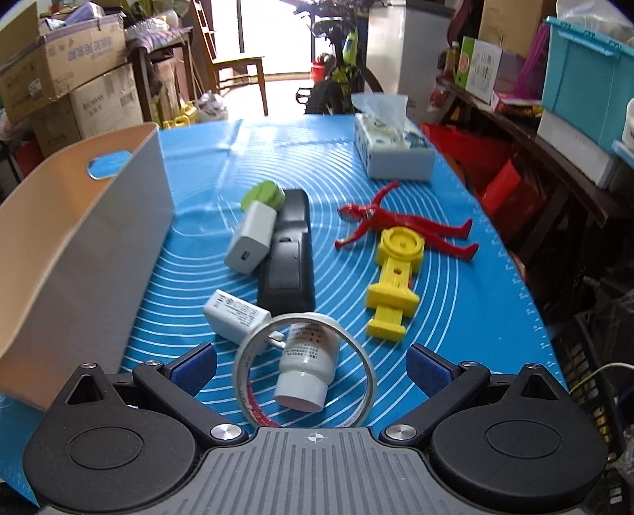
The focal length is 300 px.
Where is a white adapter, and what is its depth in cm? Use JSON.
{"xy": [252, 238], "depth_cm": 23.7}
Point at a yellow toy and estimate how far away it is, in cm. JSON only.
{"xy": [396, 277], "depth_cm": 24.0}
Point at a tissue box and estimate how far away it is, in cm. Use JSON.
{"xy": [390, 149], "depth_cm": 33.9}
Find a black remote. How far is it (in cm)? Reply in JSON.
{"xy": [287, 254], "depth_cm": 25.6}
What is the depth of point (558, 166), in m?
0.477
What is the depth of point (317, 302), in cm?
24.8
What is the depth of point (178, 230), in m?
0.310
